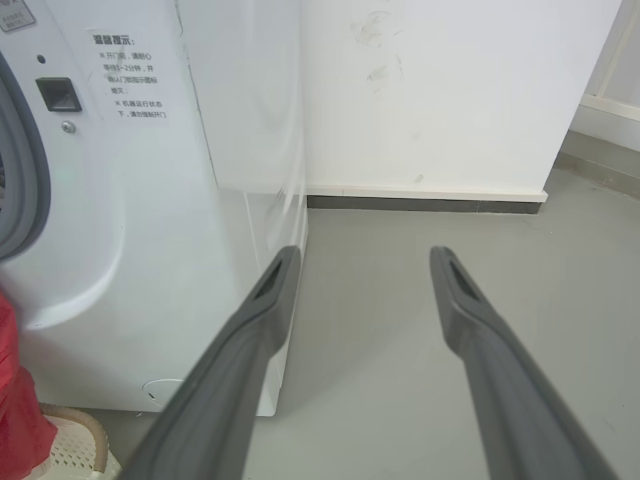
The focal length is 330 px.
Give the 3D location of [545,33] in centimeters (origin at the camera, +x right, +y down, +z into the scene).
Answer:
(49.2, -45.8, 64.9)

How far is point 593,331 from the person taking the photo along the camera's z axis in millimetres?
617

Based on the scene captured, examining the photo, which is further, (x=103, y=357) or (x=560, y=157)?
(x=560, y=157)

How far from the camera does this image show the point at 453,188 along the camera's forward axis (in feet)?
2.967

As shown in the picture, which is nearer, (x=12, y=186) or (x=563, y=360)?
(x=12, y=186)

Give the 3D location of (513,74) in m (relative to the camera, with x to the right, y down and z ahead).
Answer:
(0.450, -0.390, 0.709)

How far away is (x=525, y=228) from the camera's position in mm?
886

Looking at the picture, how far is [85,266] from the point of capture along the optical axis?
0.346 m

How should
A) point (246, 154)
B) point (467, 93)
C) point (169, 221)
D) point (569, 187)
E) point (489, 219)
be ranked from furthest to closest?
point (569, 187) > point (489, 219) > point (467, 93) > point (246, 154) > point (169, 221)

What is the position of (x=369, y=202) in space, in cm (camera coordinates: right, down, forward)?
(14.6, -11.5, 96.7)

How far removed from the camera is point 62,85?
232 millimetres

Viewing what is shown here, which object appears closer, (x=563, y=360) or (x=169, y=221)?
(x=169, y=221)

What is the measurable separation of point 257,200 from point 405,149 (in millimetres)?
607

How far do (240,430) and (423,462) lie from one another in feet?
1.710

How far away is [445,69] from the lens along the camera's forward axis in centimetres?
72.7

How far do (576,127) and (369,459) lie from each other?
1503mm

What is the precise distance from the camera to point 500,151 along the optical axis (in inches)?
32.41

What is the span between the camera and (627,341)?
0.591 metres

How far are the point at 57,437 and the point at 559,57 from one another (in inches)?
43.98

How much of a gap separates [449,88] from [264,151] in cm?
58.2

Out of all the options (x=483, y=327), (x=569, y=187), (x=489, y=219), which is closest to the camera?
(x=483, y=327)

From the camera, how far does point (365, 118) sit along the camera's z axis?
0.823m

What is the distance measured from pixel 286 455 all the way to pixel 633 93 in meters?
1.578
